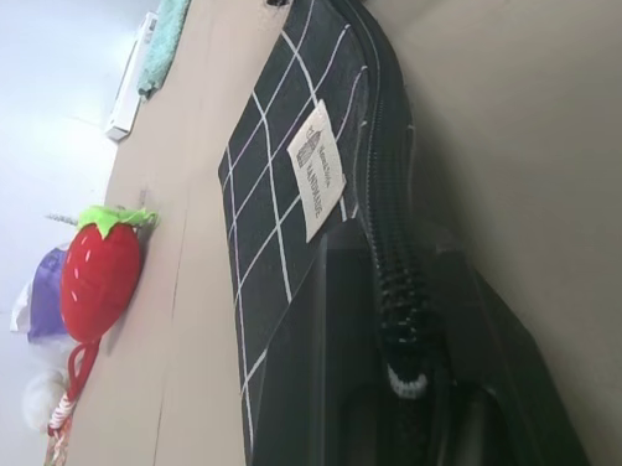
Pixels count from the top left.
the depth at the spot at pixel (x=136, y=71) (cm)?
About 68.4 centimeters from the camera.
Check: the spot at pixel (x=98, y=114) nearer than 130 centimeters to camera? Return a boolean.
true
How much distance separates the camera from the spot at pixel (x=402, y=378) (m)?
It's about 0.061 meters away.
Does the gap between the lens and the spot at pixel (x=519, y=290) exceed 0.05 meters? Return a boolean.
true
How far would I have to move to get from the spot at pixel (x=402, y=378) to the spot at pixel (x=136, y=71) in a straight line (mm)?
They're about 715 millimeters apart.
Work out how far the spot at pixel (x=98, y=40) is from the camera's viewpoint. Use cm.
Close to 80.1 centimeters.
